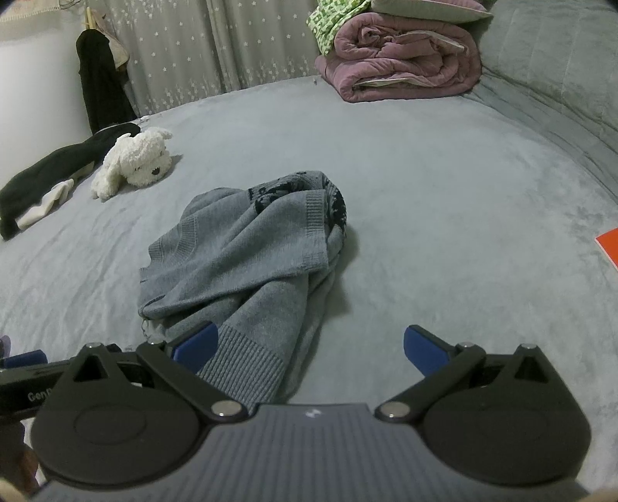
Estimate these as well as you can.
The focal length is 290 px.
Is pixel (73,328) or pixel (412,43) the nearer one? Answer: pixel (73,328)
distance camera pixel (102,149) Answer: 80.1 centimeters
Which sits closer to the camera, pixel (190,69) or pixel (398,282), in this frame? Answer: pixel (398,282)
